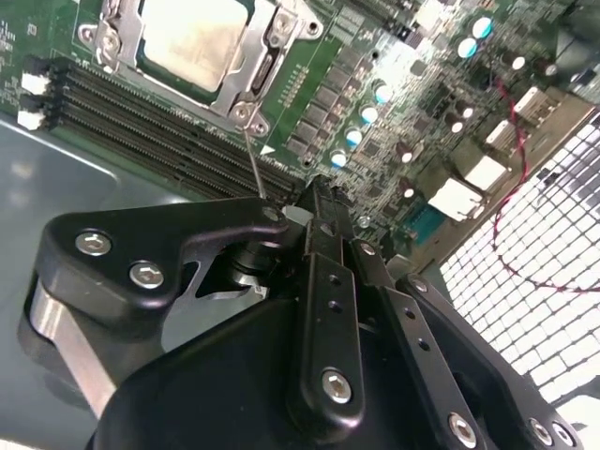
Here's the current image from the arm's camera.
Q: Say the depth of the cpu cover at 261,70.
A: I'd say 18.0 cm.
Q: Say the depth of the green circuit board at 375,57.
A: I'd say 17.8 cm.
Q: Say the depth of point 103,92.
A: I'd say 19.2 cm.
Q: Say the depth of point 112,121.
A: I'd say 20.1 cm.
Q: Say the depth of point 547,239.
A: I'd say 14.6 cm.
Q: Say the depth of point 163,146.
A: I'd say 20.8 cm.
